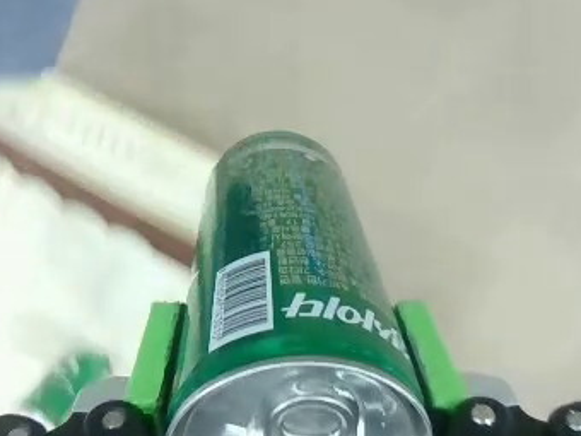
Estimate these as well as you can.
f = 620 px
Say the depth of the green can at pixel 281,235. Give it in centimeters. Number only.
13.9
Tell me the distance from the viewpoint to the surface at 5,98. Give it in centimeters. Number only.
36.7
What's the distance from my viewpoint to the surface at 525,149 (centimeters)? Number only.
46.6
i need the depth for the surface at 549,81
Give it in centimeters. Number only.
45.1
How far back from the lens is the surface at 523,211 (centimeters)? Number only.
47.8
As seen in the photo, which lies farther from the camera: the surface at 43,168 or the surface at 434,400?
surface at 43,168
